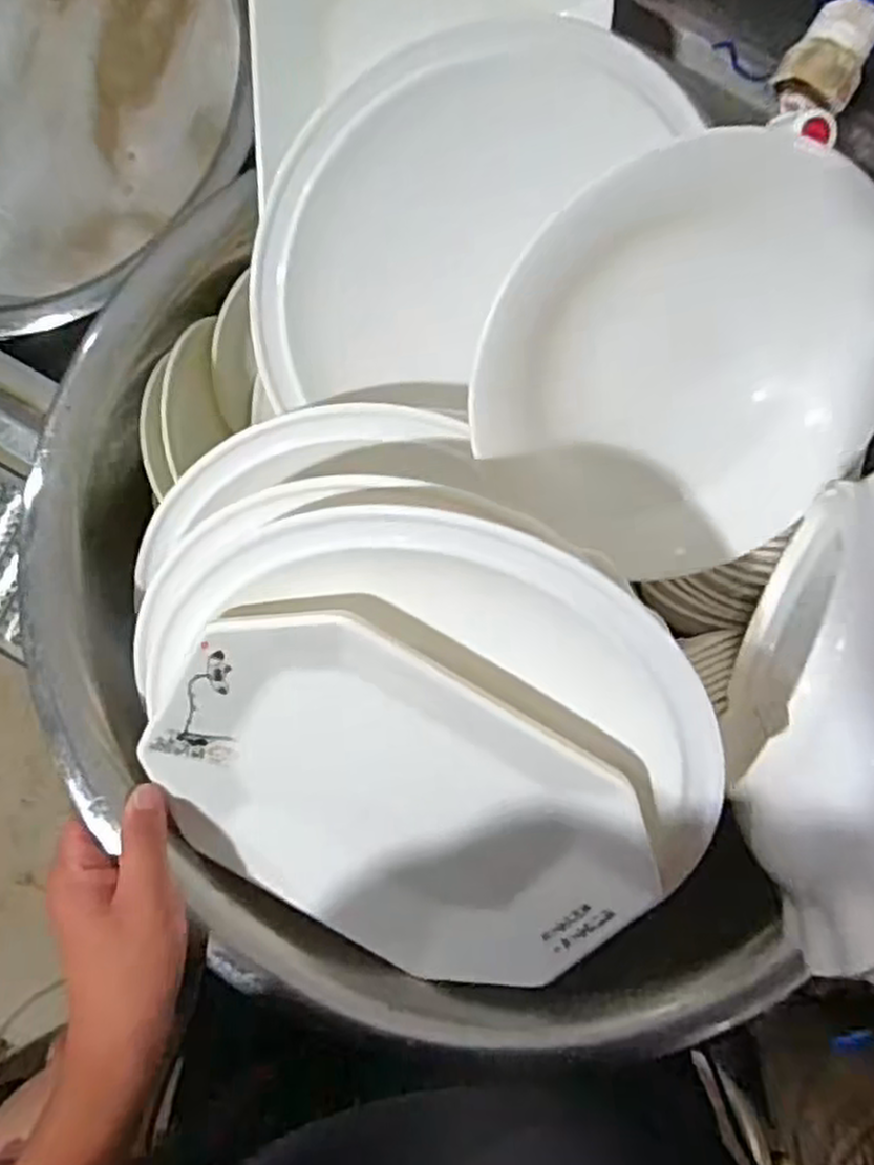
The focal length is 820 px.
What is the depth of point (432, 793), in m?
0.422
